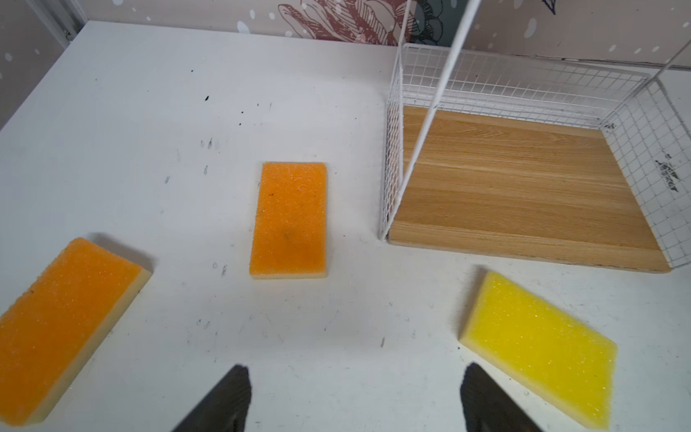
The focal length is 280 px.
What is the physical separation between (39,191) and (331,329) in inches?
13.05

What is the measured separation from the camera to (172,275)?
0.863 ft

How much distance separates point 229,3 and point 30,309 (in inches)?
17.55

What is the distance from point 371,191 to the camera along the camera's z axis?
0.317 meters

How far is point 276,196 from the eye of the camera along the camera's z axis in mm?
284

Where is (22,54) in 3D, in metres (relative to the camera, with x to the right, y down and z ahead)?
(-0.461, -0.216, 0.412)

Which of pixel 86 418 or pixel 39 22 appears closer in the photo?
pixel 86 418

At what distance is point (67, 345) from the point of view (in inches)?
8.56

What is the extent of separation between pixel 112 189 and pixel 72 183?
4.4cm

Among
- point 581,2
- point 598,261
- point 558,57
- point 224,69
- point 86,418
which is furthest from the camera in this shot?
point 558,57

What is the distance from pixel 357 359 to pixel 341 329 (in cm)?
2.7

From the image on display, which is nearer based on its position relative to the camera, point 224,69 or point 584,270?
point 584,270

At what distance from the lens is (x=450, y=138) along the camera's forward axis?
0.344 meters

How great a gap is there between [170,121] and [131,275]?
194mm

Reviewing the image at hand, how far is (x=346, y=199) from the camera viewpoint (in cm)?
31.1

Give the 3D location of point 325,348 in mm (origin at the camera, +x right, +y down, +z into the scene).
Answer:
(-17, 106, 240)

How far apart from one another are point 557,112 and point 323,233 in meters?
0.388

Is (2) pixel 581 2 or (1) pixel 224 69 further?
(2) pixel 581 2

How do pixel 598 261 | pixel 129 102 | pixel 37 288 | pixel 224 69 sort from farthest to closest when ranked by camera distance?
pixel 224 69 > pixel 129 102 > pixel 598 261 > pixel 37 288

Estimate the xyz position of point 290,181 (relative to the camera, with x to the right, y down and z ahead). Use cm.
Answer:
(-5.7, -3.4, 29.3)

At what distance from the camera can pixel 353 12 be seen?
1.481 feet

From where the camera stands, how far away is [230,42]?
17.02 inches

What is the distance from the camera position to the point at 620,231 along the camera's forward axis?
11.47 inches
